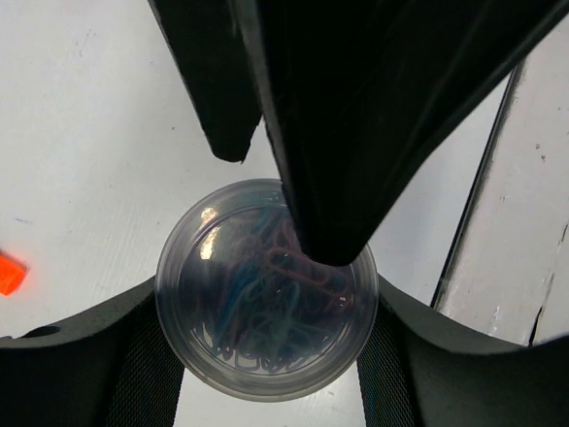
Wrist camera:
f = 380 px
From the camera's viewpoint, is point column 386, row 190 closer in than point column 96, row 198? Format: JSON
Answer:
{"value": true}
From the camera's viewpoint, is point column 535, row 164 closer in than point column 230, row 156? Format: JSON
Answer:
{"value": false}
From the camera's viewpoint, is point column 193, row 102 closer in than point column 109, row 177? Format: JSON
Answer:
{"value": true}
Under 0.1 metres from the camera, point column 448, row 268? Format: JSON
Answer:
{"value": false}
Q: distance between point column 448, row 268 and point column 96, row 198 in meters? Format: JSON
Answer:
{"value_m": 0.331}
